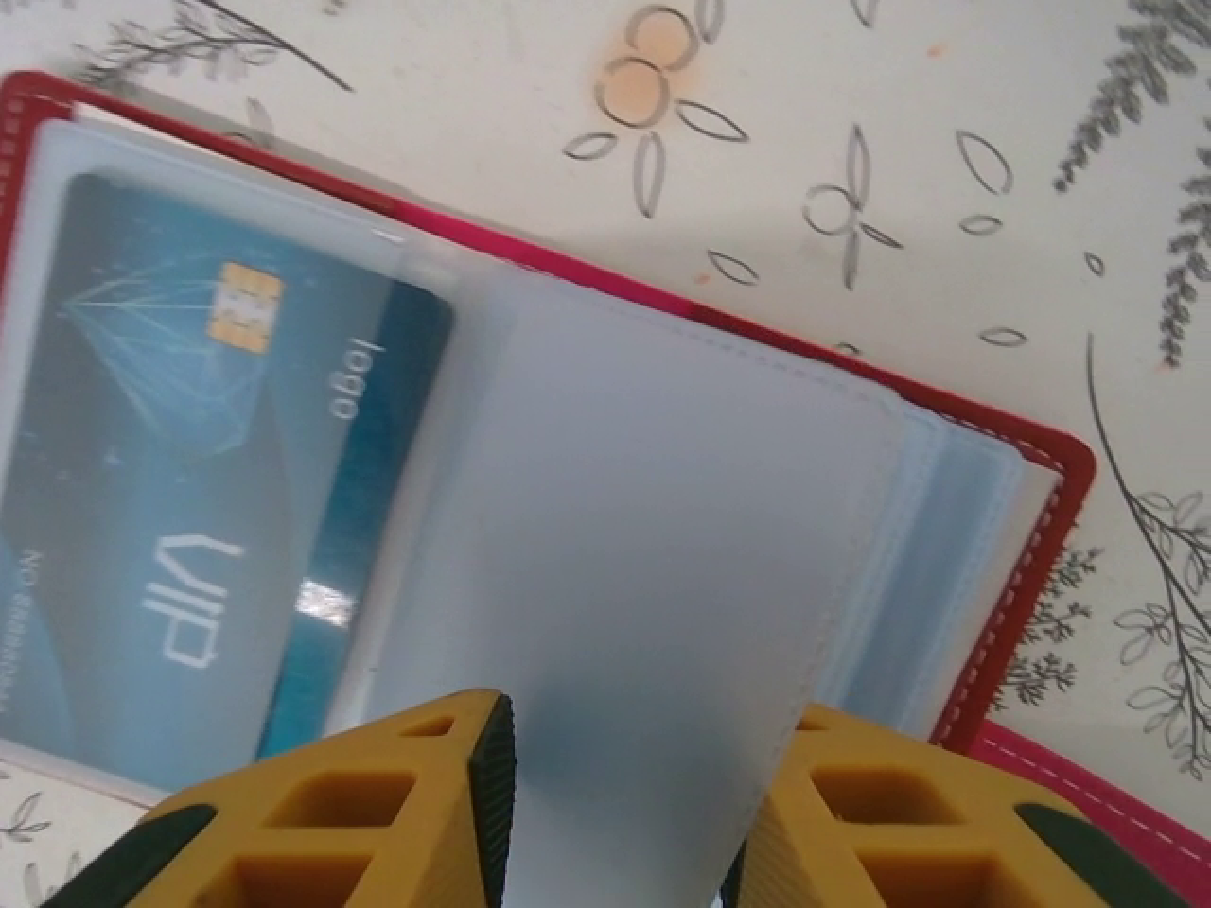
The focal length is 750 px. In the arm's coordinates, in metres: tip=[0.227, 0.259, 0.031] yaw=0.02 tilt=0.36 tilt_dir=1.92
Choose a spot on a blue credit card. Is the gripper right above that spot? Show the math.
Blue credit card: pixel (229, 386)
Going straight down, the gripper lands at: (612, 724)
Offset right in the image: about -0.055 m
Offset up in the image: about 0.043 m
Image right, in the arm's axes = (cos(yaw), sin(yaw)) = (cos(0.02), sin(0.02)) = (1.000, 0.020)
Image up, in the arm's axes = (-sin(yaw), cos(yaw)) = (-0.020, 1.000)
Move = offset right * image right + offset up * image up = -0.055 * (1.000, 0.020) + 0.043 * (-0.020, 1.000) = (-0.056, 0.042) m
Target = tip + move = (0.227, 0.259) + (-0.056, 0.042) = (0.171, 0.301) m
Length of the move = sqrt((-0.056)^2 + 0.042^2) = 0.070 m
Lined up (within 0.02 m)? 0.070 >= 0.02, so no
